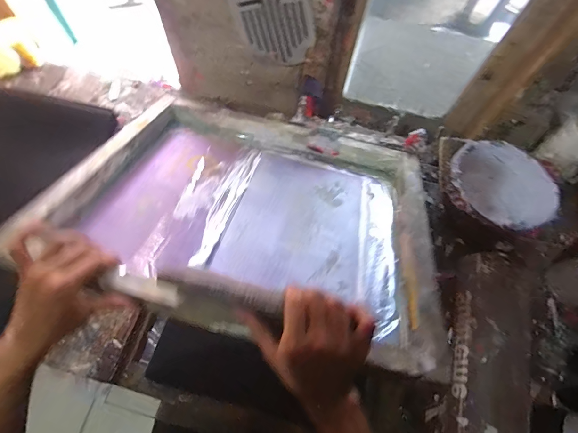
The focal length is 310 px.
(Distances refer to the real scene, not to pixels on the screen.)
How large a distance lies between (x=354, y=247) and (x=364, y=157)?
0.246 meters

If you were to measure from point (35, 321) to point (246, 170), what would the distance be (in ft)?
1.287

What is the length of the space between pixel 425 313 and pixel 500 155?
44.4cm

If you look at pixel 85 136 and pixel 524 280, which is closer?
pixel 524 280

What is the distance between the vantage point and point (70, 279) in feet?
1.096

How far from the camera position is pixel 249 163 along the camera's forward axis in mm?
621

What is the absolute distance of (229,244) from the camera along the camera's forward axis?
474 millimetres

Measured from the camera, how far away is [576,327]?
1.886 ft

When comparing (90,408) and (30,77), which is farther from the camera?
(90,408)

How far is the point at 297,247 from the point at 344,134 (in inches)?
11.52

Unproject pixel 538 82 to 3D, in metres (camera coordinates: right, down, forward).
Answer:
(0.489, -0.263, 0.640)

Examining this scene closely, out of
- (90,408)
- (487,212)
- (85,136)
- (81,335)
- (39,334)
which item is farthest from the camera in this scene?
(90,408)

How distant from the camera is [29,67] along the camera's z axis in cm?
77.1

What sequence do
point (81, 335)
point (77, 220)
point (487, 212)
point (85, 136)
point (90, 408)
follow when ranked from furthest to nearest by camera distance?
point (90, 408) → point (85, 136) → point (487, 212) → point (81, 335) → point (77, 220)

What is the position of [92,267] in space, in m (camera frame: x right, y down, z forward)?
(-0.222, 0.058, 0.347)

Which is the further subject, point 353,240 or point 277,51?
point 277,51

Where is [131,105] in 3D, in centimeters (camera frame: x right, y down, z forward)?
(-38.8, -27.4, 76.4)

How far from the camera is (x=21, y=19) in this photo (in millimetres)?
746

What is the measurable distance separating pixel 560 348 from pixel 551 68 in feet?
1.677

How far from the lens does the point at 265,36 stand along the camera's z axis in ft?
2.175

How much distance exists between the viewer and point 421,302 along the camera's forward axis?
40.3 centimetres

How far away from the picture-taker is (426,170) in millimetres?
721

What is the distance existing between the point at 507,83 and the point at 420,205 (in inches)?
15.65
